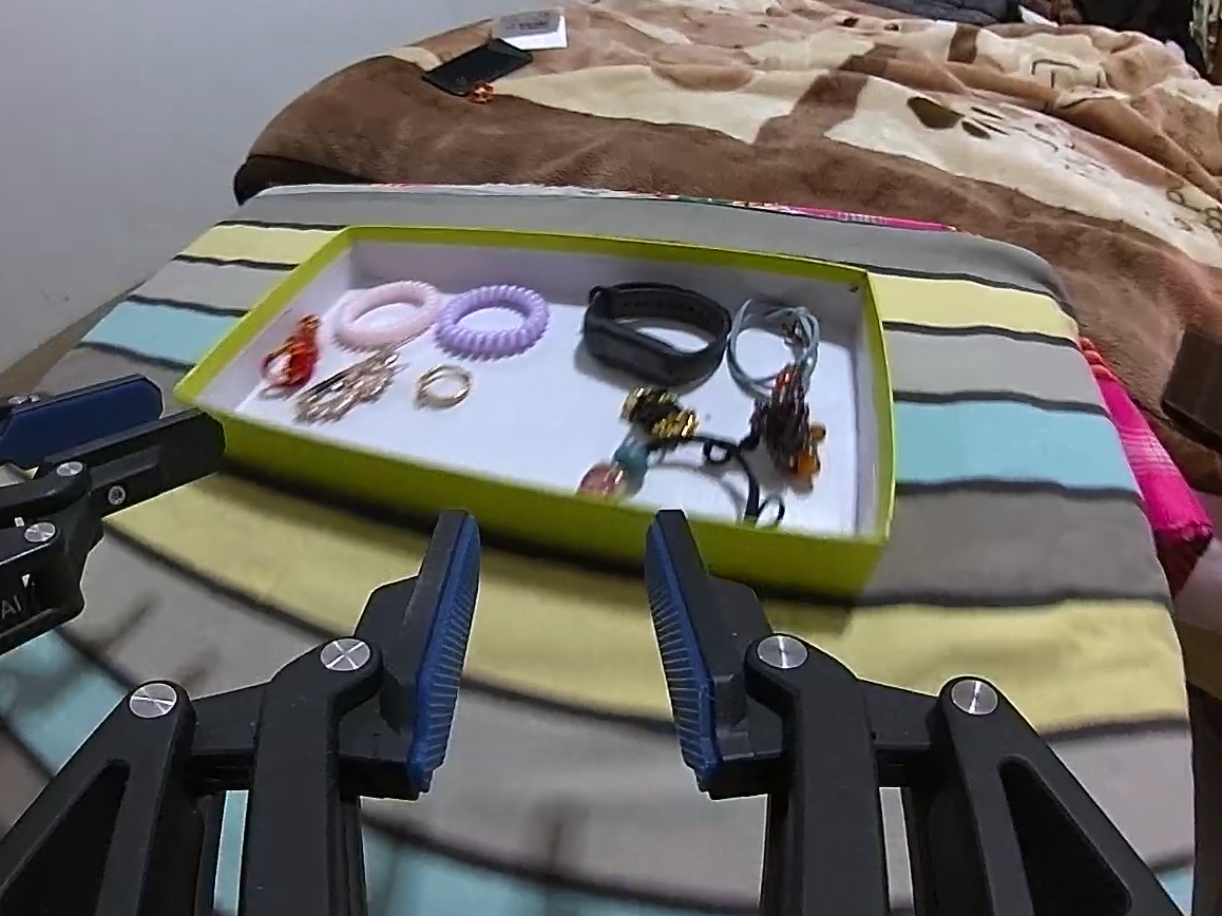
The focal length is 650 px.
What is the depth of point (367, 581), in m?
0.21
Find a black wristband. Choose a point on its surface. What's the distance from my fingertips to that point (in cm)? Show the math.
Where the fingertips would meet: at (562, 547), depth ≈ 12.9 cm
Black wristband: at (623, 347), depth ≈ 26.9 cm
Forward = object depth − fingertip depth = 26.9 − 12.9 = 14.0 cm
Right of the fingertips ≈ 2.6 cm
Down from the fingertips ≈ -4.5 cm
Distance = √(forward² + right² + down²) = √(14.0² + 2.6² + (-4.5)²) = 14.9 cm
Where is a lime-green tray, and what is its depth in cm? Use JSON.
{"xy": [552, 518], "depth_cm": 20.0}
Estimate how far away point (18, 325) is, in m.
1.13
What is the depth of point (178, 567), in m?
0.21
